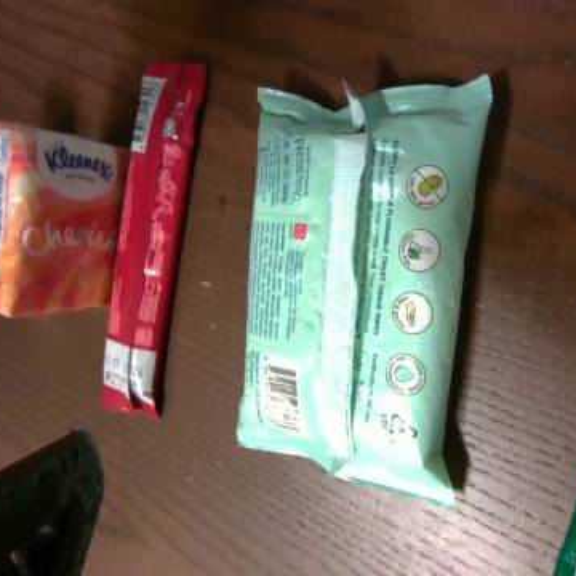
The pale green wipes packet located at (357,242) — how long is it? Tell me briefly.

Looks like 4.9 in.

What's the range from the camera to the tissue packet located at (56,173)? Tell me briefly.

About 7.9 in.

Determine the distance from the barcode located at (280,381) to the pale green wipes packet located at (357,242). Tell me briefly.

Roughly 2.2 in in a straight line.

